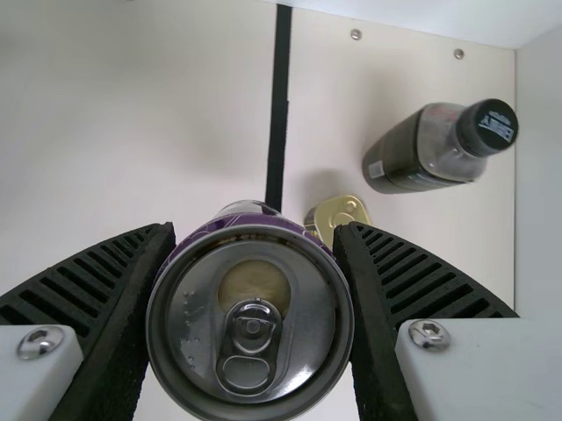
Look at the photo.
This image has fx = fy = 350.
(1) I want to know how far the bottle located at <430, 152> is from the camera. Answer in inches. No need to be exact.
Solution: Depth: 11 in.
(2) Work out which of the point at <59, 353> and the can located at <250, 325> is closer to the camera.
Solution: The point at <59, 353>.
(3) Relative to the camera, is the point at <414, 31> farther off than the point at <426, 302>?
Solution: yes
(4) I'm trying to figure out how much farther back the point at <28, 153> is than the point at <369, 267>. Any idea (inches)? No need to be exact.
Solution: That's about 9 in.
